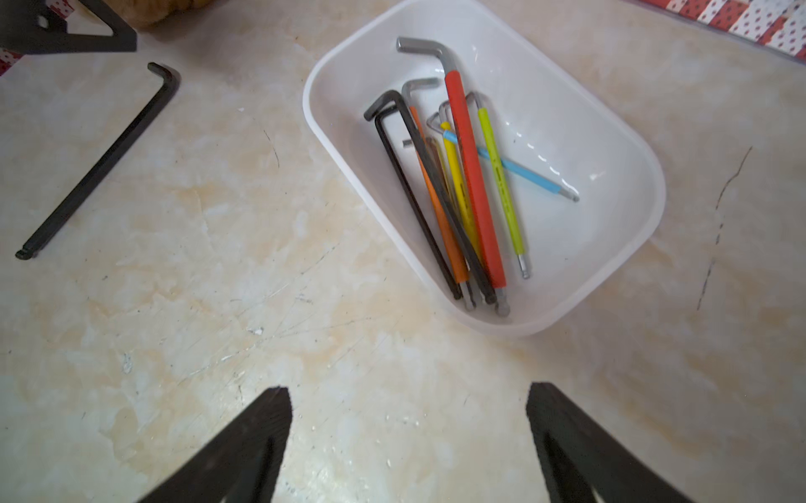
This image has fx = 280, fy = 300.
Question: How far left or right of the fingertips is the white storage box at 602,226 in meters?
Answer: 0.155 m right

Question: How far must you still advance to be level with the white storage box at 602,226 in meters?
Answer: 0.145 m

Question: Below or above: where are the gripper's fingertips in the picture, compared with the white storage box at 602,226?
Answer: below

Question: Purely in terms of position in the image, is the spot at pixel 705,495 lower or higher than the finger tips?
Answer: lower

